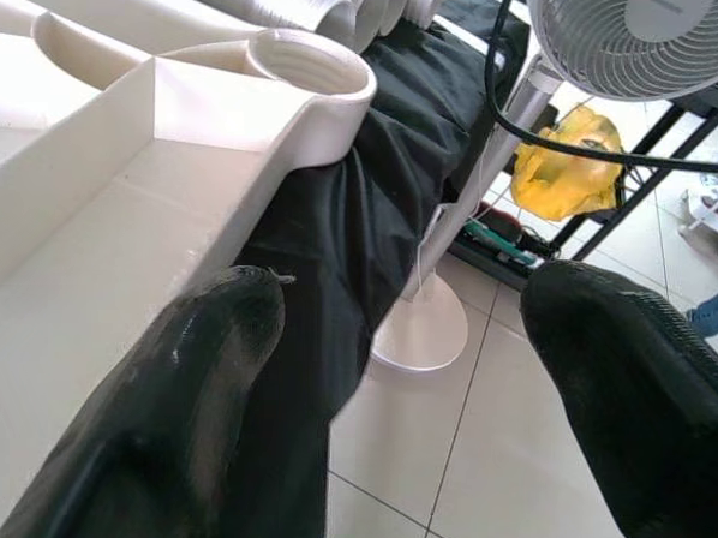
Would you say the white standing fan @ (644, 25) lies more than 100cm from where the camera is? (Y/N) N
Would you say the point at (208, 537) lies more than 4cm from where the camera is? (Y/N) Y
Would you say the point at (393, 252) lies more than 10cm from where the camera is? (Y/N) Y
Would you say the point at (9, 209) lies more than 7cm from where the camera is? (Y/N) Y
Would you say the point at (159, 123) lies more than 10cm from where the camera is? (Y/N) Y
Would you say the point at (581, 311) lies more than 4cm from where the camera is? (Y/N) Y
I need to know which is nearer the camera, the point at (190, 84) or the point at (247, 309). The point at (247, 309), it seems.
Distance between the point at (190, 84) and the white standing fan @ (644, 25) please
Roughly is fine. It comes to 48cm.
